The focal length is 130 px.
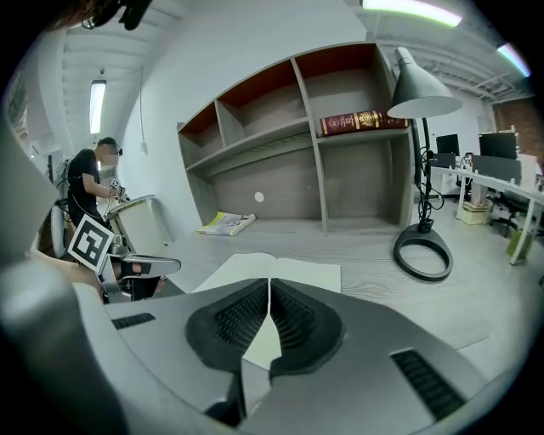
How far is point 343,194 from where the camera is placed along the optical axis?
0.451 m

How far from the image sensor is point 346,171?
0.417 metres

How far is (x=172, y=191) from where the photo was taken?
969 mm

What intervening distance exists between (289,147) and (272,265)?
0.414 m

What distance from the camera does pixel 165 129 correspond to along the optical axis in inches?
30.03

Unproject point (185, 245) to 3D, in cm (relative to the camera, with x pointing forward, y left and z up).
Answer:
(51.8, 39.0, -13.3)

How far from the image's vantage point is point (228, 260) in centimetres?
35.5

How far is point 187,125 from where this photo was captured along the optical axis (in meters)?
0.490

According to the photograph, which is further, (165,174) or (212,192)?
(165,174)

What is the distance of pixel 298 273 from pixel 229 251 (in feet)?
0.804

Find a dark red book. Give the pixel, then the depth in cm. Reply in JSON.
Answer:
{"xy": [360, 122], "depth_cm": 22.7}

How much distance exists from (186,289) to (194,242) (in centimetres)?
31.2

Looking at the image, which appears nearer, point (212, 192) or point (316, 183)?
point (316, 183)

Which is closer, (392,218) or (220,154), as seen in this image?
(392,218)

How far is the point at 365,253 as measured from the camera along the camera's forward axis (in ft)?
0.857

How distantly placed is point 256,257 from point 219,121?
1.621 feet

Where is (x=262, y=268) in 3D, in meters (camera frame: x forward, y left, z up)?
(0.296, 0.022, -0.127)

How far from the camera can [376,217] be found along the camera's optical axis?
0.407 metres
